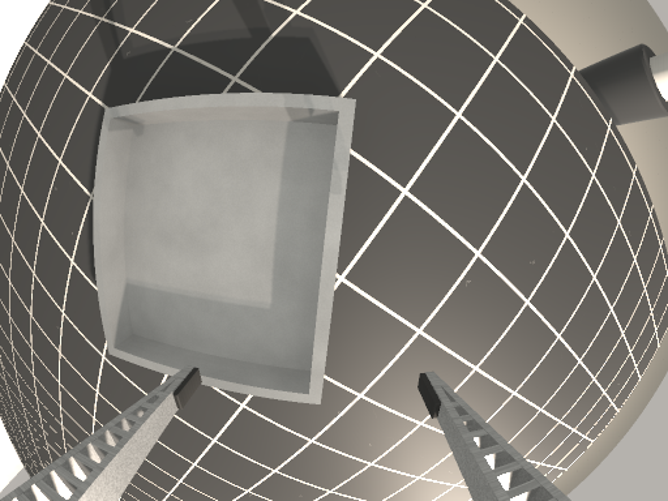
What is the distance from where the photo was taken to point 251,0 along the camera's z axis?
117 millimetres

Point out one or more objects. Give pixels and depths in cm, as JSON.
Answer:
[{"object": "tray", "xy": [223, 236], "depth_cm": 14.0}]

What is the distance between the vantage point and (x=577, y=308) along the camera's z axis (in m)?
0.155

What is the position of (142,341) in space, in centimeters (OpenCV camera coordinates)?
(-12.9, 6.1, 14.6)

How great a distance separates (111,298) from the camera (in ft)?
0.422

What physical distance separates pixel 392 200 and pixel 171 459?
0.302 m

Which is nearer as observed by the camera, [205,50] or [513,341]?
[205,50]

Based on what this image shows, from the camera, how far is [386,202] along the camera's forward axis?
141mm

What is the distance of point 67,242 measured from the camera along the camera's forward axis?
14.2 centimetres

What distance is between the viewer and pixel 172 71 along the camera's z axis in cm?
12.5

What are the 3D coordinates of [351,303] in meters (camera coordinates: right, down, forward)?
(0.010, 0.029, 0.150)

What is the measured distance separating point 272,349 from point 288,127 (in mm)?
124

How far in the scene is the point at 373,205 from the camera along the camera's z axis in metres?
0.141

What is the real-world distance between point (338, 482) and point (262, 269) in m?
0.201

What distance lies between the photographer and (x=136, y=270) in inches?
5.62

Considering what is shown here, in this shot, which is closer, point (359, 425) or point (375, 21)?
point (375, 21)

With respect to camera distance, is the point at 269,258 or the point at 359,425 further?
the point at 359,425

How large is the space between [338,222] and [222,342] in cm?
10.3
